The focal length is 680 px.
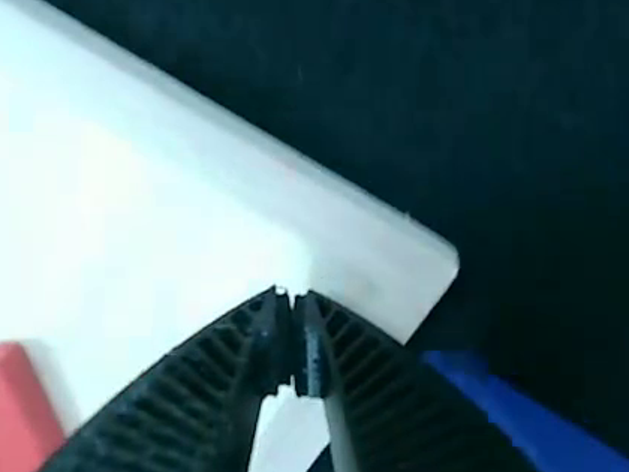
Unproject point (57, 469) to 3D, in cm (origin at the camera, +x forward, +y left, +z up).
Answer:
(8.8, 3.2, -2.9)

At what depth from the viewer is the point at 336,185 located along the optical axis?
0.124 metres

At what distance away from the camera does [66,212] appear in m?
0.129

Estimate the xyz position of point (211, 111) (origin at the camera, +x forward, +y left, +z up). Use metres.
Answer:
(0.120, 0.018, 0.022)

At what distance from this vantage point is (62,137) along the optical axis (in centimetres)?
12.3

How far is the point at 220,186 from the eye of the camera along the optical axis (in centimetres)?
12.5

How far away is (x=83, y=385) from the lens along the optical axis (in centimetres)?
14.5

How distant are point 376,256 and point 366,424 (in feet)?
0.129

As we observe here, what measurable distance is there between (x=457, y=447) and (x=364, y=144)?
55 mm

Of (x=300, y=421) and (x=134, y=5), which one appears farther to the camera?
(x=300, y=421)

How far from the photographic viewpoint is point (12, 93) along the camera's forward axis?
120 millimetres

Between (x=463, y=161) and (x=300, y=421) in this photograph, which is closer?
(x=463, y=161)

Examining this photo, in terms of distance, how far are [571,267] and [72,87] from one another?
0.098 m

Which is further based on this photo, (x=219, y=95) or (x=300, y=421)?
(x=300, y=421)

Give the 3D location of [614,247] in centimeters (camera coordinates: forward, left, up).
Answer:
(12.9, -5.8, -0.2)

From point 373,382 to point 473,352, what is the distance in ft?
0.141

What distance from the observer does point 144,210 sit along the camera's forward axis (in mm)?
128

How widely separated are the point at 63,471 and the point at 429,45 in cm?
8.5

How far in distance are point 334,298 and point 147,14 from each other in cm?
6.2

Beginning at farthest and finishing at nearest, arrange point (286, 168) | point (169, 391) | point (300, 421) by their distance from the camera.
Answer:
point (300, 421), point (286, 168), point (169, 391)

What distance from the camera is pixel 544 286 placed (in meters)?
0.133

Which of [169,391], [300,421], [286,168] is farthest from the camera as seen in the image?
[300,421]

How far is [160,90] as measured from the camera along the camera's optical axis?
0.388 feet
